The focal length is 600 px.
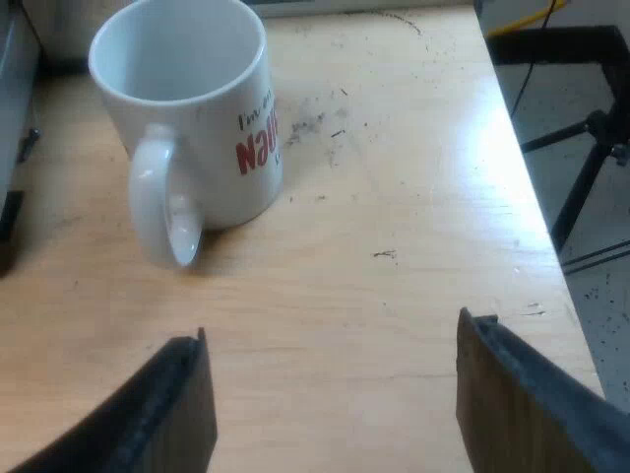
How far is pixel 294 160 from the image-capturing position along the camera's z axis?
37.2cm

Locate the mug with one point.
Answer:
[197, 118]

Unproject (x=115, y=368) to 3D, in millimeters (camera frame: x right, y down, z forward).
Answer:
(-102, 59, 298)

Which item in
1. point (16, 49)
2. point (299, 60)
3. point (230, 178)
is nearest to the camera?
point (230, 178)

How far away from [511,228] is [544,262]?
2.7 centimetres

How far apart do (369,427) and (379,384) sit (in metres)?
0.021

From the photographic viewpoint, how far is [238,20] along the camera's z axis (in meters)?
0.303

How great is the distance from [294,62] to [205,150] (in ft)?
0.533

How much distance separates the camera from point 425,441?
27.3cm

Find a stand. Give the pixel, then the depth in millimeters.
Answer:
[582,187], 964 millimeters

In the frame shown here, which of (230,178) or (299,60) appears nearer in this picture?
(230,178)

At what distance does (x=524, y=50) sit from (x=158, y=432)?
1.685 meters

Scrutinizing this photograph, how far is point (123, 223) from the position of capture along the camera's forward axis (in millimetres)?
348

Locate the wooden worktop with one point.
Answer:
(394, 245)

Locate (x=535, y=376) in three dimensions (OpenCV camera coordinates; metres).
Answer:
(0.033, 0.020, 0.093)

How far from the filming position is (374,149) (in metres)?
0.375

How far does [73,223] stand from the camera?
349 mm

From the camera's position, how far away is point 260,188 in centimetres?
33.3

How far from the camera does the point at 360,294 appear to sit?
0.317 meters

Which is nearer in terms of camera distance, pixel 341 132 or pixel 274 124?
pixel 274 124
